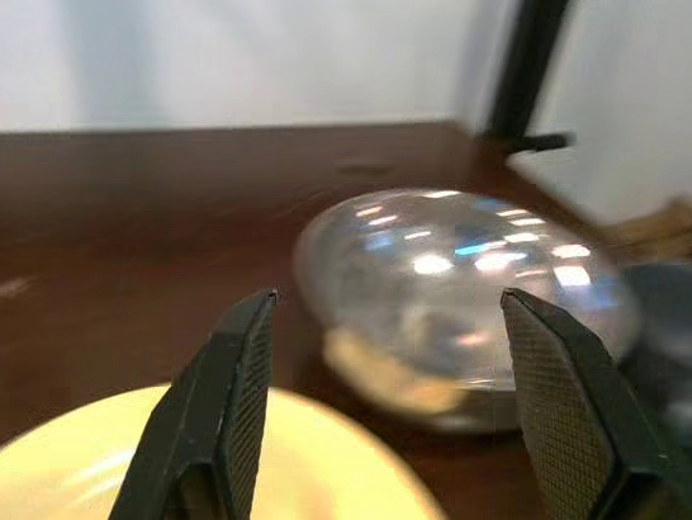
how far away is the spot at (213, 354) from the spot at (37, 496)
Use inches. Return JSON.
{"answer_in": 6.5}
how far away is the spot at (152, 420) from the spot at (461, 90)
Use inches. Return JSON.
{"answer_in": 31.0}
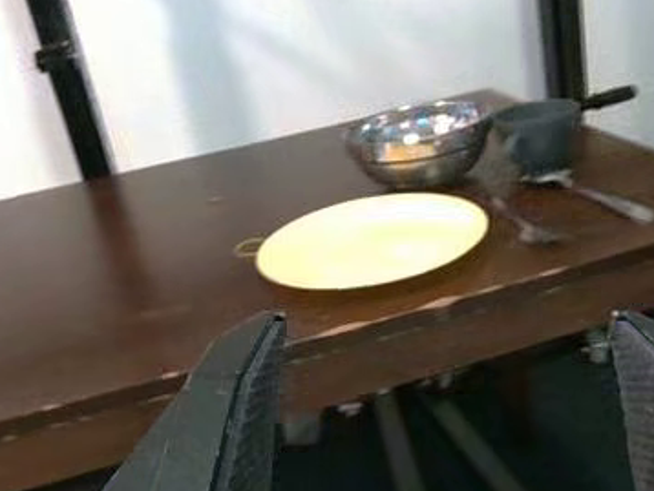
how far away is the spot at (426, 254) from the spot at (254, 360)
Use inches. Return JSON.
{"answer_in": 19.8}
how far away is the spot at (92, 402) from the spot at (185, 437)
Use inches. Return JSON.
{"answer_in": 18.4}
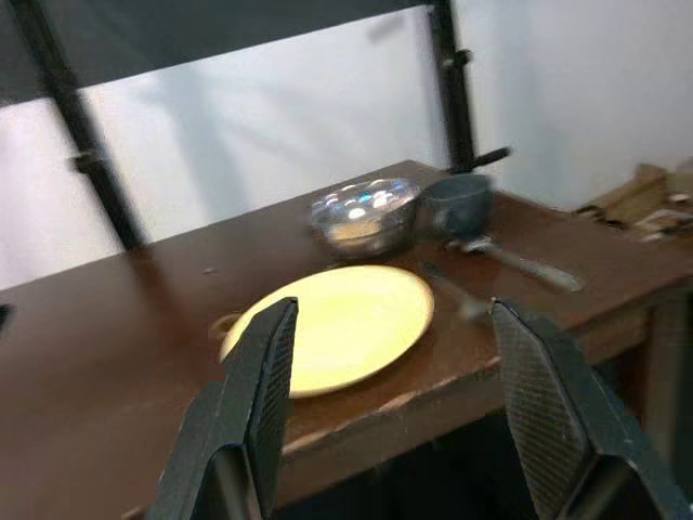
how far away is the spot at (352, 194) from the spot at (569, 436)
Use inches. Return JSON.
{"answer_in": 23.8}
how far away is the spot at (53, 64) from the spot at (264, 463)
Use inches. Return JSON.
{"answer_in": 36.9}
